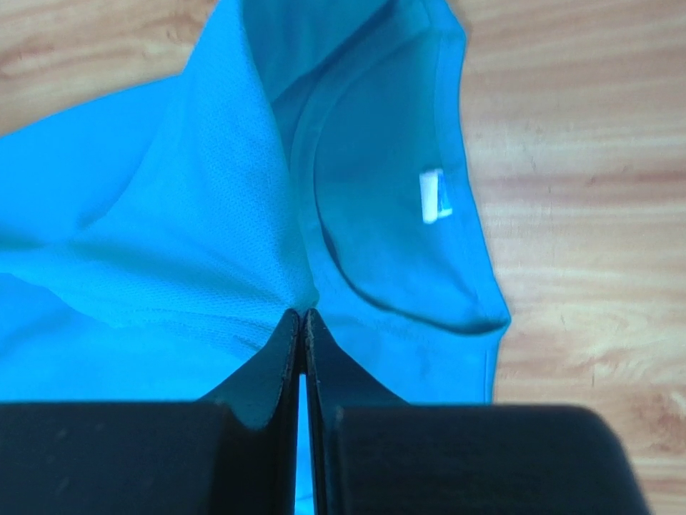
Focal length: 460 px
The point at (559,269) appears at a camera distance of 26 centimetres.
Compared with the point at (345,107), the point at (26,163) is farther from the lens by 5 centimetres.
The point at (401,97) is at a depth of 24 centimetres.
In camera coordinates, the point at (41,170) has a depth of 29 centimetres.
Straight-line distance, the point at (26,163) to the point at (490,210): 30 centimetres.
